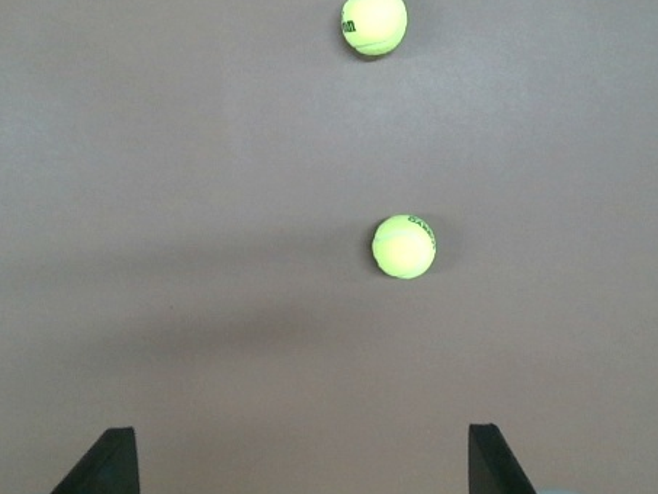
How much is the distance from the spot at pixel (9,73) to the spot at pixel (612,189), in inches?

27.0 inches

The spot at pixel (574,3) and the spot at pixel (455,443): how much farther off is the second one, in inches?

3.8 inches

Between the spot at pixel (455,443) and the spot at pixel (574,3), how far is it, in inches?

20.4 inches

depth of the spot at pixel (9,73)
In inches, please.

24.6 inches

